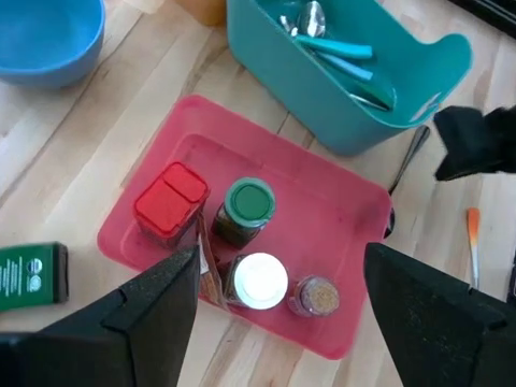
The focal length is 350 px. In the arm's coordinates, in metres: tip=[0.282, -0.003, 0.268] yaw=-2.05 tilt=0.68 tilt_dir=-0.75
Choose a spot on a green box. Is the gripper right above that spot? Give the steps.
Green box: pixel (11, 276)
Where the gripper would land: (220, 285)
Offset right in the image ≈ -0.179 m
Offset up in the image ≈ 0.009 m
Image right, in the arm's axes = (cos(yaw), sin(yaw)) = (cos(-2.05), sin(-2.05)) = (-0.461, -0.887)
Image up, in the arm's axes = (-sin(yaw), cos(yaw)) = (0.887, -0.461)
Move = offset right * image right + offset up * image up = -0.179 * (-0.461, -0.887) + 0.009 * (0.887, -0.461) = (0.091, 0.155) m
Goal = tip + move = (0.282, -0.003) + (0.091, 0.155) = (0.373, 0.152) m
Distance to move = sqrt(0.091^2 + 0.155^2) = 0.180 m
Lined up (within 0.02 m)? 0.180 >= 0.02, so no
